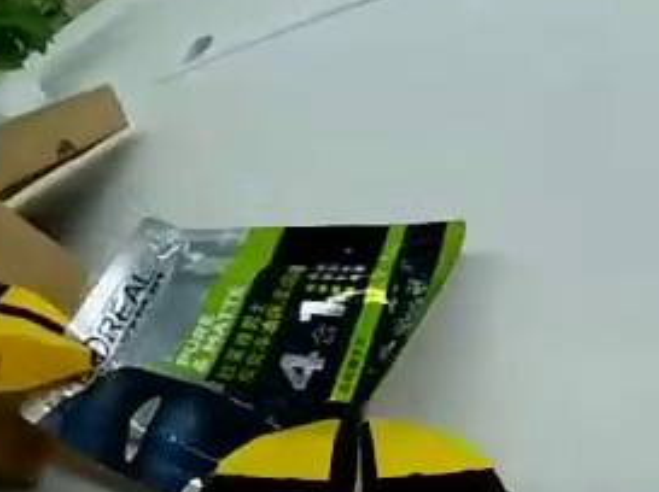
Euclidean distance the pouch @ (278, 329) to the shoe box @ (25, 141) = 230 mm
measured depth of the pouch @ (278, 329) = 169 mm
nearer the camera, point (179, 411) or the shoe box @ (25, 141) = point (179, 411)
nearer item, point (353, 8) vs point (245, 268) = point (245, 268)
